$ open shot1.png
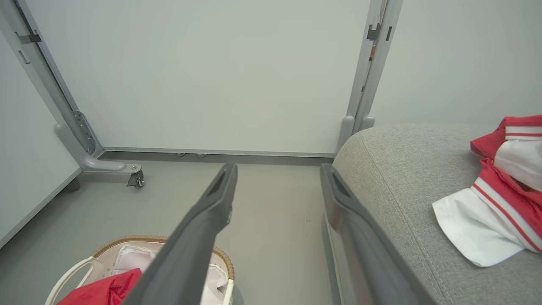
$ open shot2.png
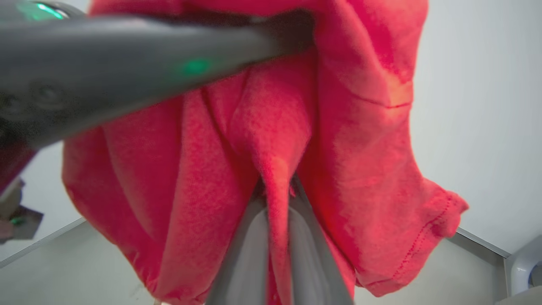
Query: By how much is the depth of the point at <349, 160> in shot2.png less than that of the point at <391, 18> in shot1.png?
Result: 44 cm.
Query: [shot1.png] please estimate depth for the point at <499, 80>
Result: 59 cm.
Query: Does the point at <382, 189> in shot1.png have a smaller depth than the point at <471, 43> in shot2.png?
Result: Yep.
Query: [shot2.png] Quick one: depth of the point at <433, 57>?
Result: 45 cm.
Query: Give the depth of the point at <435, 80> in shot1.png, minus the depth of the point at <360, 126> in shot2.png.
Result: 53 cm.
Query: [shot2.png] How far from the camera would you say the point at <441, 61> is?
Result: 44 cm.
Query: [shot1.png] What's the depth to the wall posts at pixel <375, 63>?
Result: 60 cm.
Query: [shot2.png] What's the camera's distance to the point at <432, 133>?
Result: 51 cm.
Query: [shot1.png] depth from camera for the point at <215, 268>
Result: 41 cm.
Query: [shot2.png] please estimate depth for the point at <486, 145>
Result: 45 cm.
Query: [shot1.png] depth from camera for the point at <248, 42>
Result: 58 cm.
